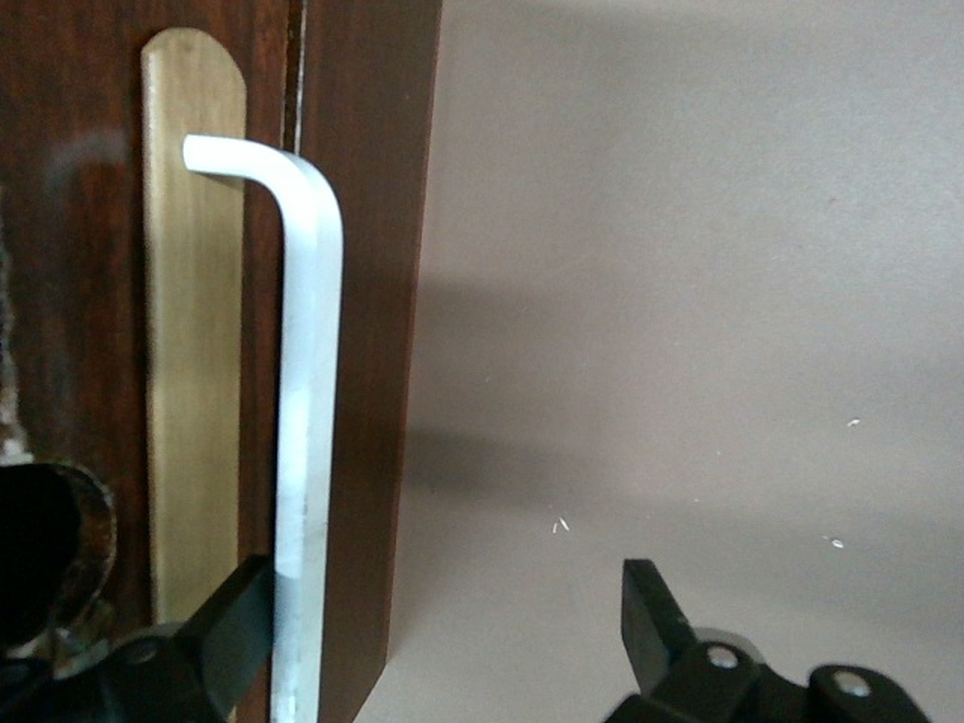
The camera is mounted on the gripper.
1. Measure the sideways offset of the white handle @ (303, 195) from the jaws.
3 centimetres left.
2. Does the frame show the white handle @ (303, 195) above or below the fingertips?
Above.
